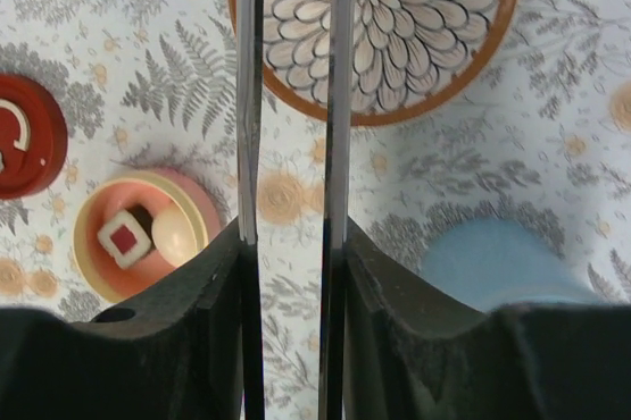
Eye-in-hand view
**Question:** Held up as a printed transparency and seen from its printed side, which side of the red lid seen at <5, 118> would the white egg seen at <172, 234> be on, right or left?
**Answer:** right

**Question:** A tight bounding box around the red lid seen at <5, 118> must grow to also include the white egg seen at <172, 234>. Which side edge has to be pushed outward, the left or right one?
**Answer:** right

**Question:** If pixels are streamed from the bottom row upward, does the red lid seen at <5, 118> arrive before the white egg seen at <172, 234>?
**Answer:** no

